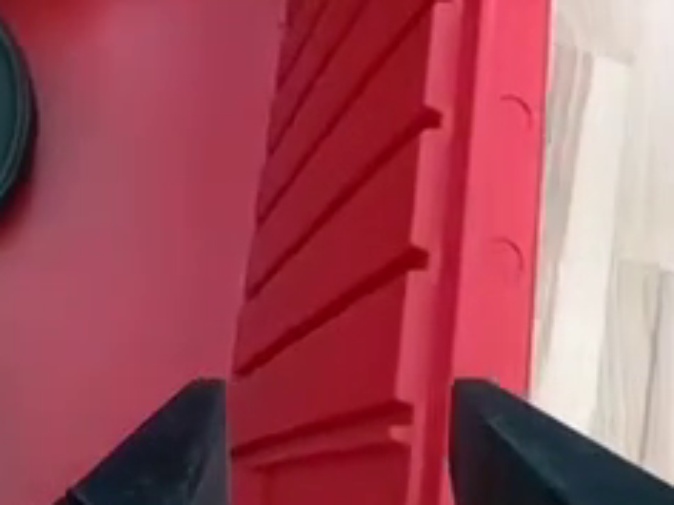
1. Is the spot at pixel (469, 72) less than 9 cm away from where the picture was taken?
No.
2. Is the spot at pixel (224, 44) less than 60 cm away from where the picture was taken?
Yes.
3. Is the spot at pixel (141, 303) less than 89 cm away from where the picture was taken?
Yes.
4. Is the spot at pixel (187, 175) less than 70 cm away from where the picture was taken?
Yes.
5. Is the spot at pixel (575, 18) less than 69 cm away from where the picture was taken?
Yes.
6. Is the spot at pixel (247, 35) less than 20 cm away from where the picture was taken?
No.
